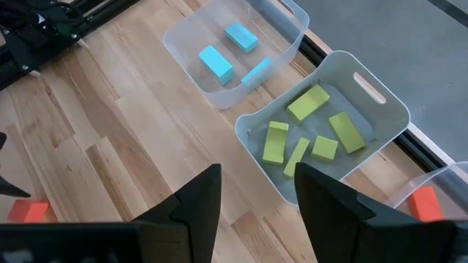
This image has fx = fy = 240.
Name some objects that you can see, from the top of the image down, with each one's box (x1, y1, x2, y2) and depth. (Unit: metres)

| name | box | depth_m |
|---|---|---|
| clear plastic container | [164, 0, 309, 109] | 0.432 |
| blue block | [224, 23, 257, 53] | 0.425 |
| blue block | [198, 46, 234, 85] | 0.390 |
| gray plastic bin | [235, 51, 410, 205] | 0.345 |
| blue block | [241, 58, 271, 83] | 0.390 |
| green block | [287, 85, 330, 124] | 0.363 |
| green block | [329, 112, 366, 154] | 0.360 |
| green block | [263, 121, 289, 165] | 0.359 |
| green block | [311, 136, 338, 161] | 0.340 |
| clear plastic container | [385, 161, 468, 220] | 0.326 |
| red block | [408, 186, 444, 222] | 0.318 |

